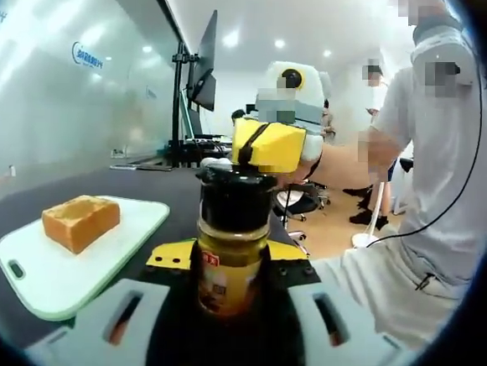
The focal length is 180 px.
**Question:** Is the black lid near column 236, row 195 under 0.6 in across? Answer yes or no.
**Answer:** No.

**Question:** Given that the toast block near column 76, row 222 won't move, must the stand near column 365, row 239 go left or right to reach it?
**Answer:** left

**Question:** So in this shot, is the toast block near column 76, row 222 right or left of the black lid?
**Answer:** left

